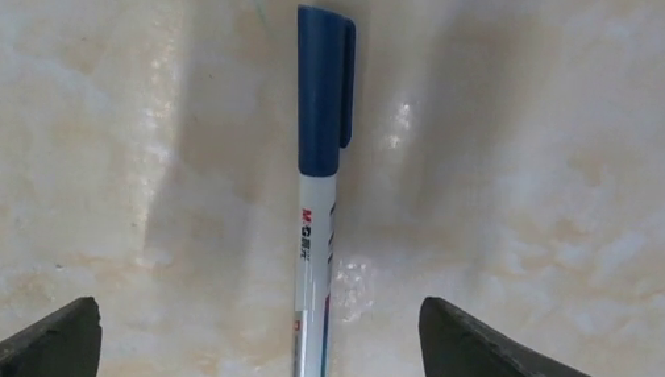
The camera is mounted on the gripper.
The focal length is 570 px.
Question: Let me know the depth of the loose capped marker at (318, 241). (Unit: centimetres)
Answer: 16.0 cm

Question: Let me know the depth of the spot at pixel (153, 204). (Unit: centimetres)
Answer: 16.4 cm

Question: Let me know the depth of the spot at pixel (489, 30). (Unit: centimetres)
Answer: 15.1 cm

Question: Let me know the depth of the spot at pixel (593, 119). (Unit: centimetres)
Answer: 15.9 cm

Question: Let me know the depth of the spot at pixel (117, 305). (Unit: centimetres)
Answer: 17.5 cm

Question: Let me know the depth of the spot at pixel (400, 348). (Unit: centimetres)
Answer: 18.1 cm

